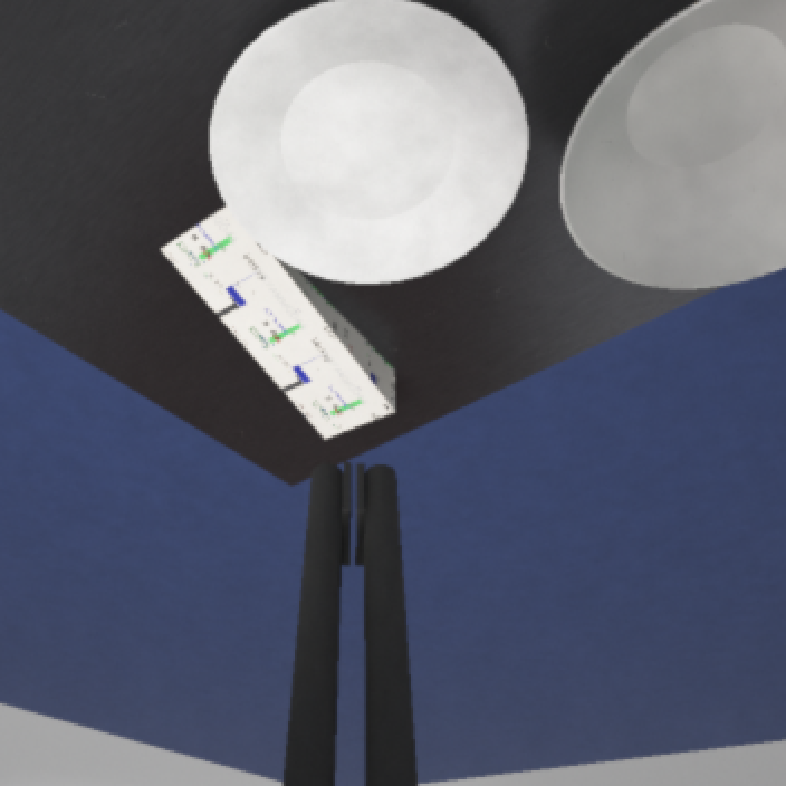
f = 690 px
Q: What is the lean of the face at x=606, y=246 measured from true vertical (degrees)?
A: 31
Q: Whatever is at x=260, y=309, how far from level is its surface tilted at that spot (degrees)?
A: 13
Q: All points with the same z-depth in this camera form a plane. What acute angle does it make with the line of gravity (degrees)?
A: 40
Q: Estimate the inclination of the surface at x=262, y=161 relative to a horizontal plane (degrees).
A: 25
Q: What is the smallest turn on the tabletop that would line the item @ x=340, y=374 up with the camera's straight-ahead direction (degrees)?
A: 33
